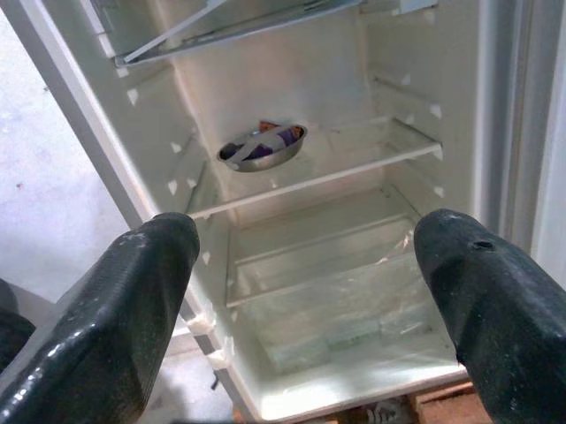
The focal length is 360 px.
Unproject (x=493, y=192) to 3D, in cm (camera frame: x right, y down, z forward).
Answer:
(25.3, -2.2, 43.7)

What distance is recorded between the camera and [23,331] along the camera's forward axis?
718 millimetres

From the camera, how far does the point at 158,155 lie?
48.4 centimetres

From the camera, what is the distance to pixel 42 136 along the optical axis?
2.552ft

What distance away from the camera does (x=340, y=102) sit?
704 mm

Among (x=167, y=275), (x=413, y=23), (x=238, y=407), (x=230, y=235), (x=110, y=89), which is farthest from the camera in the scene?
(x=230, y=235)

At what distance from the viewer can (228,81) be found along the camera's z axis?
2.196 feet

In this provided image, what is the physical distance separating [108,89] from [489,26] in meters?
0.39

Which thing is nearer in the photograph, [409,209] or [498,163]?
[498,163]

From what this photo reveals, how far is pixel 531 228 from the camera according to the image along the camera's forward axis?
404 mm

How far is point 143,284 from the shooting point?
0.07m

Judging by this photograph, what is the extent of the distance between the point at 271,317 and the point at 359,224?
0.26 metres

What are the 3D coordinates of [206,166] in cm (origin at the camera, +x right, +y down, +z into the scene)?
(-15.4, -8.5, 69.5)

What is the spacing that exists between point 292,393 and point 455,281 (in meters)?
0.70

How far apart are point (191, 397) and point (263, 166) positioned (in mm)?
748

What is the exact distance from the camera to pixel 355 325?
69.7cm

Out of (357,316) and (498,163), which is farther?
(357,316)

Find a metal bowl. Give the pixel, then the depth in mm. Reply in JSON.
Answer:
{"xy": [263, 146], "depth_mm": 595}
